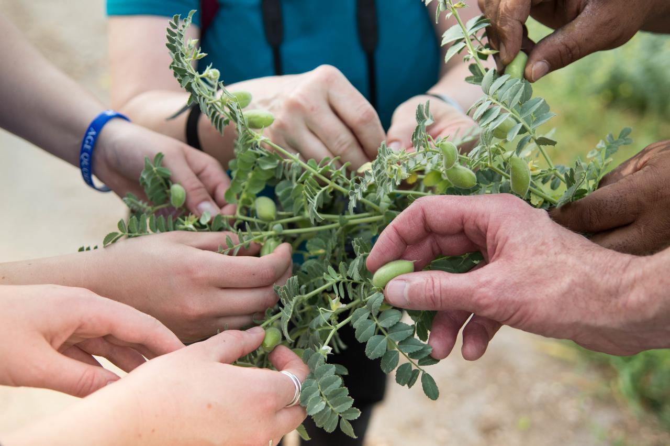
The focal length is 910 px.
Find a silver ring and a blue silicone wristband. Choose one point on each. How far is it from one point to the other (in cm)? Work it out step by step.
Silver ring: pixel (297, 388), depth ~ 53.0 cm
Blue silicone wristband: pixel (91, 145), depth ~ 68.8 cm
Offset across the image ~ 22.4 cm
Depth offset = 68.8 - 53.0 = 15.8 cm
Total distance = sqrt(offset across the image**2 + depth offset**2) = sqrt(22.4**2 + 15.8**2) = 27.4 cm
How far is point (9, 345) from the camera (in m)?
0.469
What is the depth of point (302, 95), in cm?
63.2
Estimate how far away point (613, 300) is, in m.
0.486
